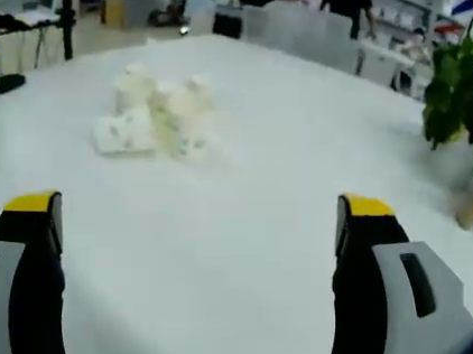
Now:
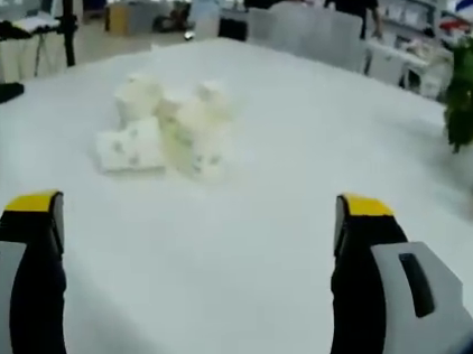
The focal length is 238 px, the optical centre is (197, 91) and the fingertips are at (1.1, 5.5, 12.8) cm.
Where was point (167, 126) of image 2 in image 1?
[158, 114]
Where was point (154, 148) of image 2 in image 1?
[146, 133]
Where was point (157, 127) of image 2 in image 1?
[149, 114]
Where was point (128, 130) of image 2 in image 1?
[124, 116]
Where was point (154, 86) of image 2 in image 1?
[148, 80]
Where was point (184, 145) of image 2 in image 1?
[173, 130]
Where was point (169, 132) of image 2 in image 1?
[160, 120]
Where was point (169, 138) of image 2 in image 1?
[160, 124]
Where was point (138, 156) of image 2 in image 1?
[132, 139]
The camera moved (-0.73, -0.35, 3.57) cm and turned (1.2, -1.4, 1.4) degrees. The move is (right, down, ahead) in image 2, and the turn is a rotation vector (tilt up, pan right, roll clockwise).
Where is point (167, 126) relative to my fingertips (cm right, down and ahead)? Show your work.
Match in image 1: (158, 114)
Lens distortion: small
Without the rotation = (158, 114) rotated by (-1.2, 1.4, -1.4) degrees = (164, 120)
Shift in y = 120 - 126 = -6 px, too small to triangulate
Depth by eye ~ 33.0 cm
Right of the camera = (x - centre x) * depth / focal length = (167 - 197) * 33.0 / 238 = -4.2 cm
Down from the camera = (y - centre y) * depth / focal length = (126 - 91) * 33.0 / 238 = 4.9 cm
From the fingertips = (right, down, depth) - fingertips = (-4.2, 4.9, 33.0) - (1.1, 5.5, 12.8) = (-5.3, -0.6, 20.2) cm
If I closed now, would that point be between the fingertips? no
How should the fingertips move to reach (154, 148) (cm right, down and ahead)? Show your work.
Match in image 1: (146, 133)
Lens distortion: small
Without the rotation = (146, 133) rotated by (-1.2, 1.4, -1.4) degrees = (153, 139)
Shift in y = 139 - 148 = -9 px, too small to triangulate
Depth by eye ~ 28.0 cm
Right of the camera ~ -5.3 cm
Down from the camera ~ 6.9 cm
From the fingertips = (right, down, depth) - fingertips = (-5.3, 6.9, 28.0) - (1.1, 5.5, 12.8) = (-6.4, 1.4, 15.2) cm
If I closed now, would that point be between the fingertips? no
